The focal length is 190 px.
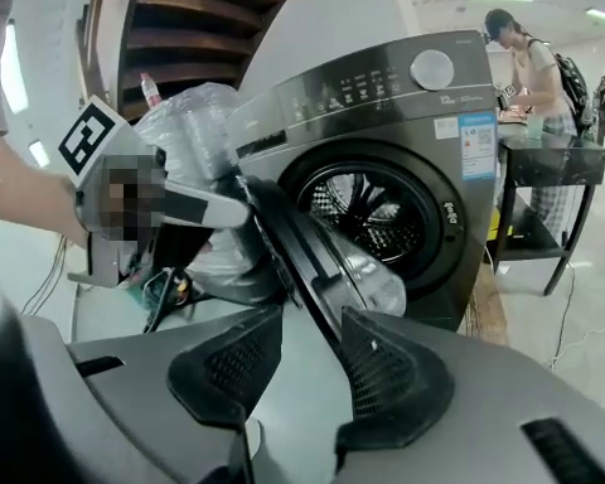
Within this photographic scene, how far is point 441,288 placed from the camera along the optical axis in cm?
43.3

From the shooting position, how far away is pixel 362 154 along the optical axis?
1.076 feet

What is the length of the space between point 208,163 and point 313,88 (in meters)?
0.582

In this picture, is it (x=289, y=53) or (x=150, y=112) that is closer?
(x=150, y=112)

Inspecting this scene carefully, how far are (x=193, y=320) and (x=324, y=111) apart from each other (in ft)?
4.281

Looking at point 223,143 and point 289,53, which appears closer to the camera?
point 223,143

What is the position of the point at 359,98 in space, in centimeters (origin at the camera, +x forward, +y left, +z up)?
(26.3, -9.8, 24.3)

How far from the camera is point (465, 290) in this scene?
1.317ft

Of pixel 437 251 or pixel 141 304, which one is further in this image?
pixel 141 304

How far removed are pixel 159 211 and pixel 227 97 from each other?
92.0 cm

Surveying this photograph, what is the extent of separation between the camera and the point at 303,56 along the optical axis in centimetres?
115.9

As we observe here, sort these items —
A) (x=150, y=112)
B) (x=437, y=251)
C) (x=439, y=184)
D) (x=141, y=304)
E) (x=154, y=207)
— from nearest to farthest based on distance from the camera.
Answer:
(x=154, y=207) → (x=439, y=184) → (x=437, y=251) → (x=150, y=112) → (x=141, y=304)

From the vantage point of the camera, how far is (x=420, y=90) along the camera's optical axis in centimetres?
21.4

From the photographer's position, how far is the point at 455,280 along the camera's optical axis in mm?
400

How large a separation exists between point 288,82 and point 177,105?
0.573m

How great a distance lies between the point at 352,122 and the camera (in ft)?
0.966

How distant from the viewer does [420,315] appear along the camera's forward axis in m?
0.534

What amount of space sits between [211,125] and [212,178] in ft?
0.751

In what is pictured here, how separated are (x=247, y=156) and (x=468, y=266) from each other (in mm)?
619

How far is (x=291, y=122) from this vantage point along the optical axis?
1.134 feet

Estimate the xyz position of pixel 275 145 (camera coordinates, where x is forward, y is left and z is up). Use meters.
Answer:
(0.399, 0.064, 0.220)

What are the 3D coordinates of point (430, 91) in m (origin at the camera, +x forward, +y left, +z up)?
(0.208, -0.203, 0.233)

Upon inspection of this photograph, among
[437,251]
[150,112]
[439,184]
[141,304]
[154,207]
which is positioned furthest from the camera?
[141,304]
